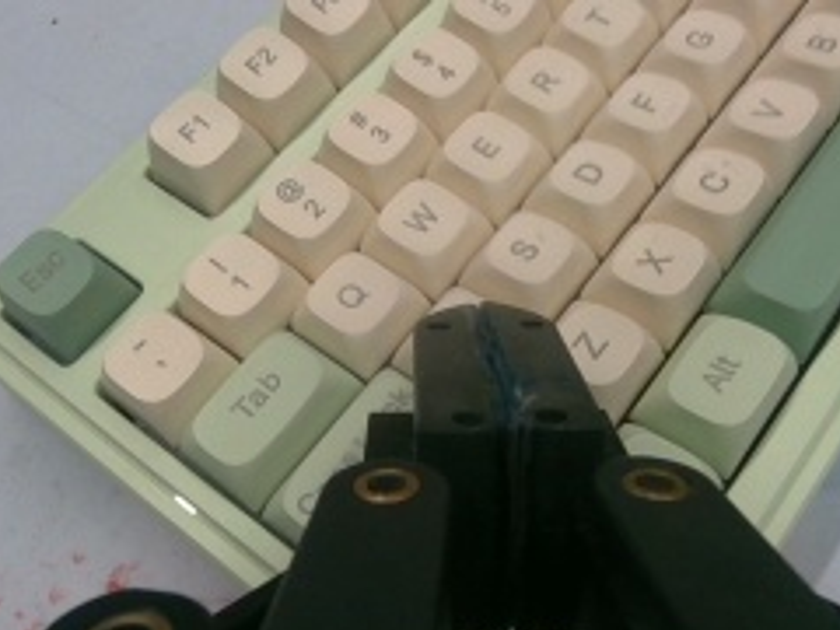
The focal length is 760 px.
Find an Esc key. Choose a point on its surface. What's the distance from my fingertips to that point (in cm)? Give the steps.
Where the fingertips would meet: pixel (471, 387), depth ≈ 10.8 cm
Esc key: pixel (61, 288), depth ≈ 12.9 cm
Ahead = object depth - fingertip depth = 12.9 - 10.8 = 2.1 cm
Right of the fingertips ≈ -6.9 cm
Down from the fingertips ≈ -1.8 cm
Straight-line distance = sqrt(ahead^2 + right^2 + down^2) = sqrt(2.1^2 + (-6.9)^2 + (-1.8)^2) = 7.4 cm
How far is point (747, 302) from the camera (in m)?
0.121
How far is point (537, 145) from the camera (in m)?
0.138
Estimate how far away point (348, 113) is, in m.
0.139
